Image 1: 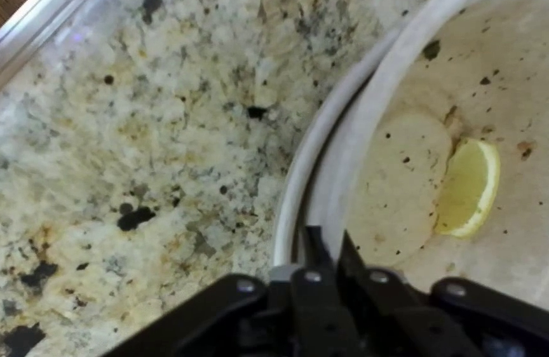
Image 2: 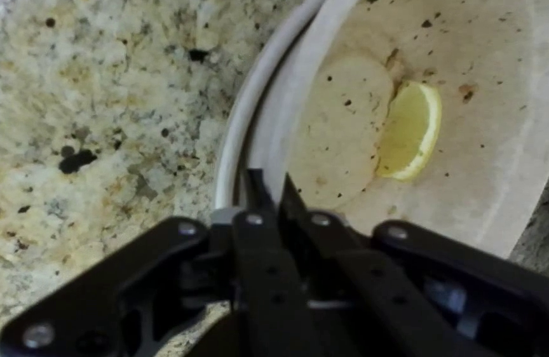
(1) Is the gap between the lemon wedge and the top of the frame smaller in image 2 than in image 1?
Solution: yes
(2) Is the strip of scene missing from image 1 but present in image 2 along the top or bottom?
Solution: bottom
